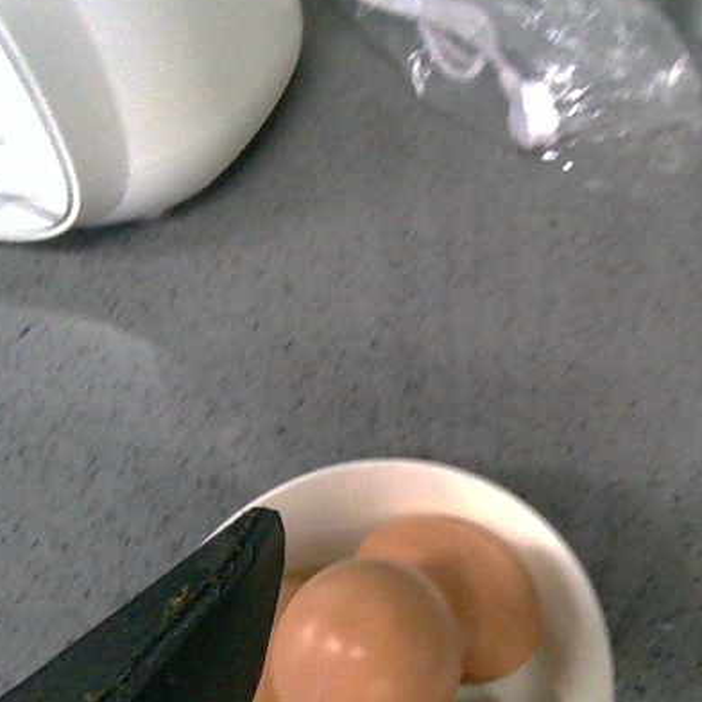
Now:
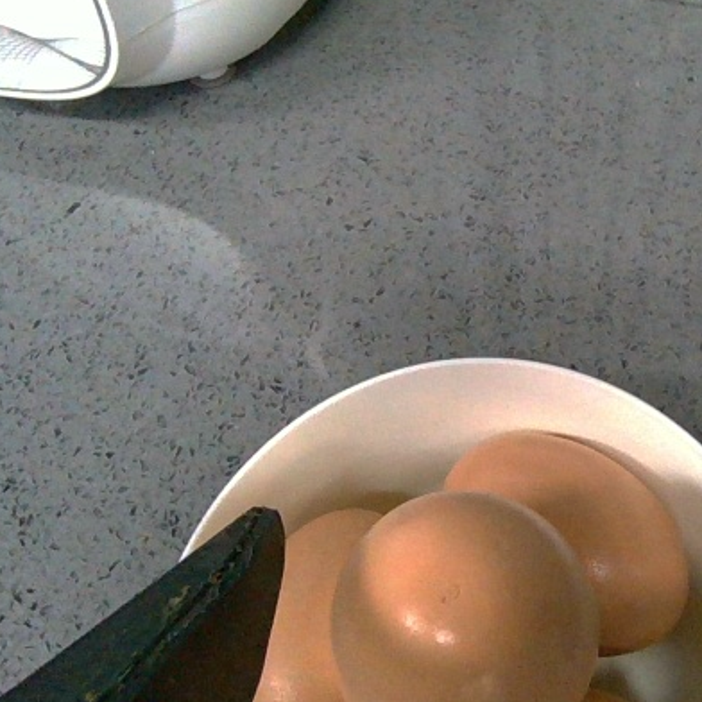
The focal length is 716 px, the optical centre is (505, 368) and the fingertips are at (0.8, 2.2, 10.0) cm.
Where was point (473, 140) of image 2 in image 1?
[378, 274]
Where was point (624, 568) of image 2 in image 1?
[490, 616]
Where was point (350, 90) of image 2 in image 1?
[273, 230]
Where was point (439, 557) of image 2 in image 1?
[352, 605]
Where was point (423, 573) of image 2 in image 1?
[341, 615]
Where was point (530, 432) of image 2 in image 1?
[422, 515]
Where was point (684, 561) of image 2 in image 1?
[535, 610]
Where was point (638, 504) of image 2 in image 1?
[502, 568]
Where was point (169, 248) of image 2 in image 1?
[115, 365]
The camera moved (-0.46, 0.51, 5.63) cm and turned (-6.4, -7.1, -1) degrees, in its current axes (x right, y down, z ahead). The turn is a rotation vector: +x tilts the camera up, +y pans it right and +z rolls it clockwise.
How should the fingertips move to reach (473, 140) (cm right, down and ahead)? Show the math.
Match in image 1: (378, 274)
Lens distortion: small
Without the rotation = (378, 274) rotated by (6.4, 7.1, 1) degrees = (469, 191)
Parallax in y = 191 - 140 = 51 px
Pixels from centre = 191 - 368 = -177 px
Depth = (focal length · move down - pixels from centre · move ahead) / parallax = (716 · 0.51 - (-177) · 5.63) / 51 = (365.16 - (-996.51)) / 51 = 1361.67 / 51 = 26.7 cm
Right of the camera = (x - centre x) · depth / focal length = (473 - 505) · 26.7 / 716 = -1.2 cm
Down from the camera = (y - centre y) · depth / focal length = (140 - 368) · 26.7 / 716 = -8.5 cm
From the fingertips = (right, down, depth) - fingertips = (-1.2, -8.5, 26.7) - (0.8, 2.2, 10.0) = (-2.0, -10.7, 16.7) cm
Would the fingertips close on that exact spot? no
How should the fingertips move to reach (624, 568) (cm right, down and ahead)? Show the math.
Match in image 1: (490, 616)
Lens distortion: small
Without the rotation = (490, 616) rotated by (6.4, 7.1, 1) degrees = (575, 531)
Parallax in x = 575 - 624 = -49 px
Pixels from centre = 575 - 505 = 70 px
Depth = (focal length · move right - pixels from centre · move ahead) / parallax = (716 · (-0.46) - 70 · 5.63) / (-49) = (-329.36 - 394.1) / (-49) = -723.46 / (-49) = 14.8 cm
Right of the camera = (x - centre x) · depth / focal length = (624 - 505) · 14.8 / 716 = 2.5 cm
Down from the camera = (y - centre y) · depth / focal length = (568 - 368) · 14.8 / 716 = 4.1 cm
From the fingertips = (right, down, depth) - fingertips = (2.5, 4.1, 14.8) - (0.8, 2.2, 10.0) = (1.7, 1.9, 4.8) cm
Would the fingertips close on that exact spot? no
